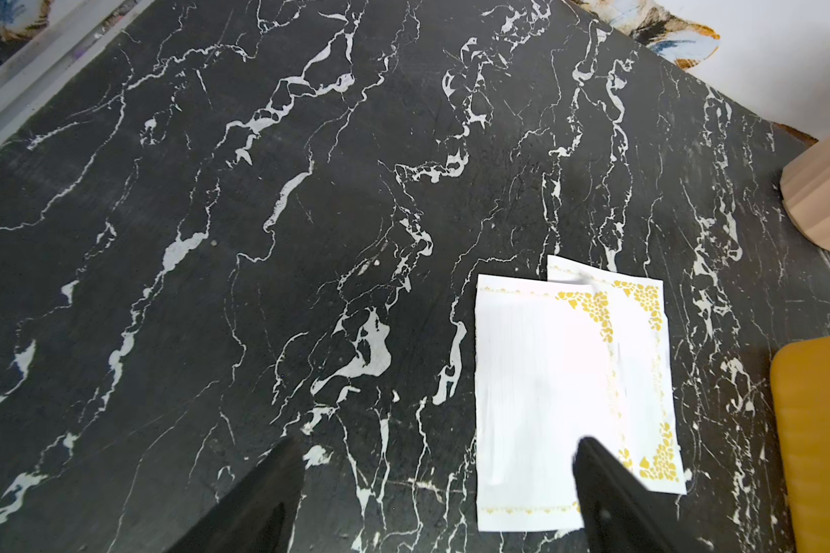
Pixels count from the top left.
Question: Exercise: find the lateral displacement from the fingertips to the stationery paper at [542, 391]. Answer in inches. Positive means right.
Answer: 2.7

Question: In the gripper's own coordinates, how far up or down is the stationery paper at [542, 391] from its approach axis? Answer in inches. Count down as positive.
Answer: 3.2

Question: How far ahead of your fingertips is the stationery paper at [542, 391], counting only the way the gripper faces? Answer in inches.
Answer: 4.0

